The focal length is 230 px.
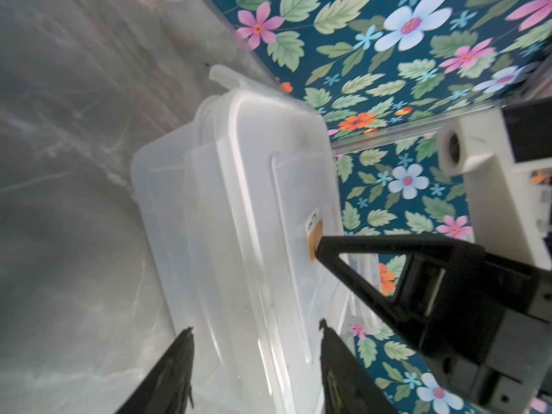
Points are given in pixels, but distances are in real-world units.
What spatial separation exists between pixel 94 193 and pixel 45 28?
0.244 feet

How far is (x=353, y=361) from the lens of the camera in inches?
2.83

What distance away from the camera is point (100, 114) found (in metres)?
0.12

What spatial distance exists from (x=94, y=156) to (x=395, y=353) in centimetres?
77.3

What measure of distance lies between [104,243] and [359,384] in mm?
125

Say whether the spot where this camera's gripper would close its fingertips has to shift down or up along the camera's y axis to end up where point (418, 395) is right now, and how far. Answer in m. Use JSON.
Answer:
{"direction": "down", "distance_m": 0.405}

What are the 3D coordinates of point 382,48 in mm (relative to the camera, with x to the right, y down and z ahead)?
(156, -219, 354)

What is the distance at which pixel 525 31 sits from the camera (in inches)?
14.30

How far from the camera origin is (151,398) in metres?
0.06

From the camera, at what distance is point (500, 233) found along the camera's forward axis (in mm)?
133

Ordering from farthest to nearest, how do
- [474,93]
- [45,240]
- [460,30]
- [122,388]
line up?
[474,93], [460,30], [122,388], [45,240]

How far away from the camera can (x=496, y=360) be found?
10.5 centimetres

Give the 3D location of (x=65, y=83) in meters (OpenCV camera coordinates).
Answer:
(-0.102, -0.056, 0.106)

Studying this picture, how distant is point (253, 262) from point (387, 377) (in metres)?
0.06

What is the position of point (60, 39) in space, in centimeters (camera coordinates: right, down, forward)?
(-10.5, -7.6, 10.6)

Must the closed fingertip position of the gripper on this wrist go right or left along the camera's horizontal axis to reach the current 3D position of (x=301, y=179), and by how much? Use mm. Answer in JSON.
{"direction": "right", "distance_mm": 22}

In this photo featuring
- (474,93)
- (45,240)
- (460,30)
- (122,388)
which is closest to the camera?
(45,240)

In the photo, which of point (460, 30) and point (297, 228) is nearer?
point (297, 228)

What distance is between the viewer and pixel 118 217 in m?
0.12

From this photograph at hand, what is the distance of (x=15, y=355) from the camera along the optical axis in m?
0.08

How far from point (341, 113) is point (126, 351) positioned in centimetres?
52.8

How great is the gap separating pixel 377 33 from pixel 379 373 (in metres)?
0.39

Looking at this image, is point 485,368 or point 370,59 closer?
point 485,368

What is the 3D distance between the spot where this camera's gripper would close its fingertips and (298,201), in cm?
7.5

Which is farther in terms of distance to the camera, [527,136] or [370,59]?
[370,59]

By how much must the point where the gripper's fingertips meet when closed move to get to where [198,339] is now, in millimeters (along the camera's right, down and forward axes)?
(-40, 22, 38)

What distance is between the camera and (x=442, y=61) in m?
0.40
